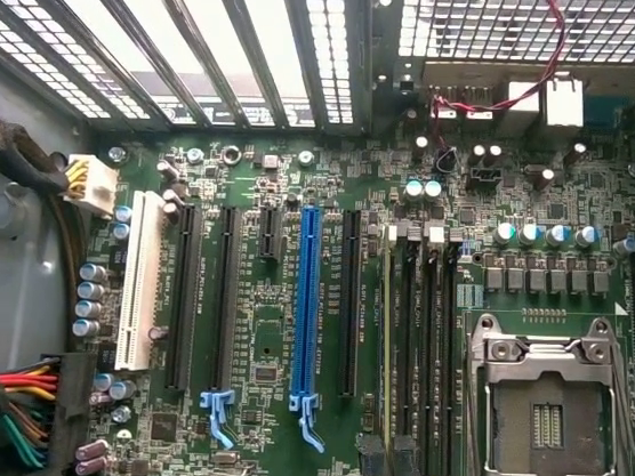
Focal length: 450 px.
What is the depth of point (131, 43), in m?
0.170
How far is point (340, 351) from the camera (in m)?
0.214
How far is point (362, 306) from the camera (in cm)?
22.4
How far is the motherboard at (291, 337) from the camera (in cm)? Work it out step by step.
True size ≈ 27.2 cm
Edges: (83, 342), (633, 331)
Size in pixels = √((633 - 83)² + (342 - 331)²) = 550 px
Depth = focal length × true size / size in pixels = 450 × 27.2 / 550 = 22.3 cm
